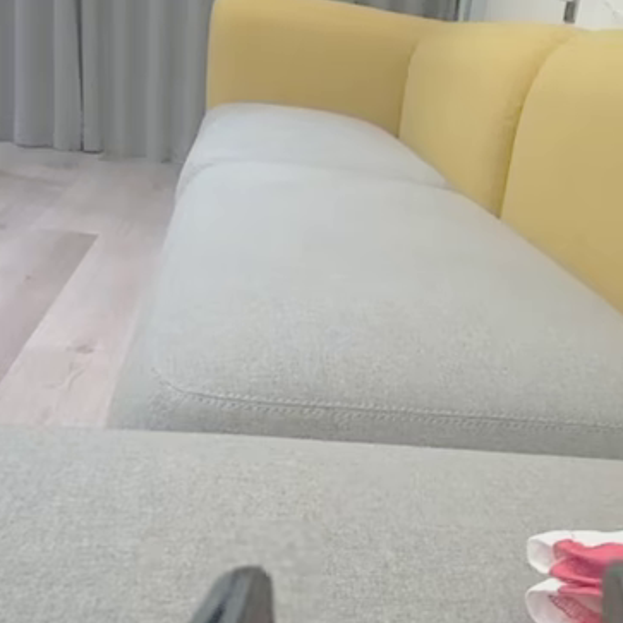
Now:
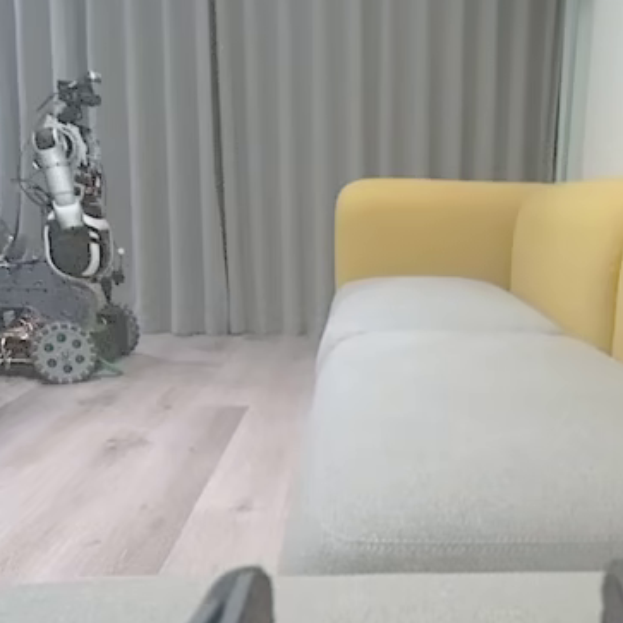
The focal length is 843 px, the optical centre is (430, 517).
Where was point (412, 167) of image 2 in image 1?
out of view
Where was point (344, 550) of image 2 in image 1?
[183, 402]
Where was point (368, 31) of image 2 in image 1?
out of view
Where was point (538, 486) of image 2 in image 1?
[410, 349]
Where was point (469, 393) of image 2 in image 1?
[343, 239]
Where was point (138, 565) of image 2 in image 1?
out of view
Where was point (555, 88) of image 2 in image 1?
out of view
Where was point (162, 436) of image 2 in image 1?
out of view
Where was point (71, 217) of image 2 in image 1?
out of view
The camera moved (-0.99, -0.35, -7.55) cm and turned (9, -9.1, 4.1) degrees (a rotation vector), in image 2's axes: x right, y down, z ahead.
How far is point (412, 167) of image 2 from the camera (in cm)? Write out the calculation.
Match in image 1: out of view, so can't triangulate
Estimated depth ≈ 362.8 cm
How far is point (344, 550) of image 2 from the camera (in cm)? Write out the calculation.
Match in image 1: (183, 402)
Lens distortion: small
Corrected for the turn = (183, 402) rotated by (-9, 9.1, -4.1) degrees = (322, 549)
Shift in x = 322 - 344 = -22 px
Pixels from centre = 322 - 430 = -108 px
Depth = (focal length · move right - pixels from centre · move ahead) / shift = (843 · (-0.99) - (-108) · (-7.55)) / (-22) = (-834.57 - 815.4) / (-22) = -1649.97 / (-22) = 75.0 cm
